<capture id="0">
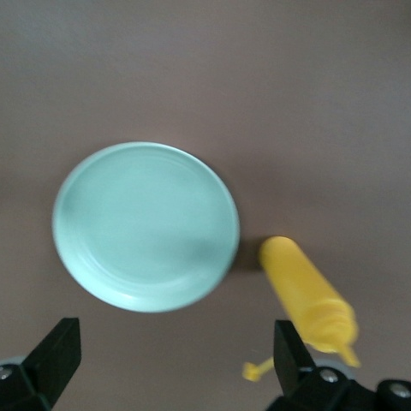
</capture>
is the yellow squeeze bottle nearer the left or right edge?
right
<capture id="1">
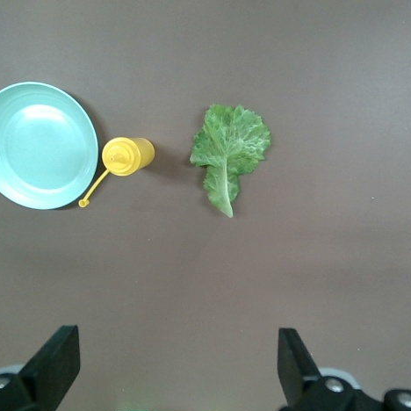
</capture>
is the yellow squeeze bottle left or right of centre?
left
